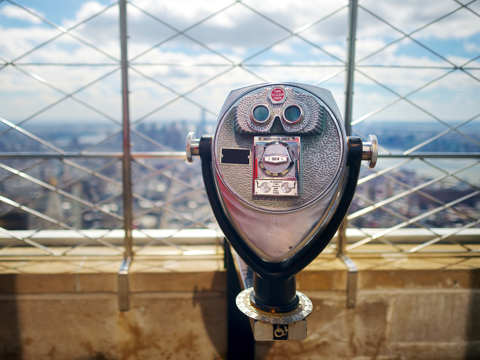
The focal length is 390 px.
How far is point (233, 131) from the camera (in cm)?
79.0
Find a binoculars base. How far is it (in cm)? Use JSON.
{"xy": [271, 315], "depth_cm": 81.4}
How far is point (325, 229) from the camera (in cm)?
79.4
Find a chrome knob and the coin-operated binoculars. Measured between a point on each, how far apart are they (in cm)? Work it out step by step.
Chrome knob: pixel (370, 151), depth: about 79.5 cm
Coin-operated binoculars: pixel (279, 192), depth: about 76.2 cm
Offset in the image plane: about 20.9 cm
Depth offset = 79.5 - 76.2 = 3.3 cm
Total distance = sqrt(offset in the image plane^2 + depth offset^2) = sqrt(20.9^2 + 3.3^2) = 21.2 cm
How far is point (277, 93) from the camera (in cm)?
78.6
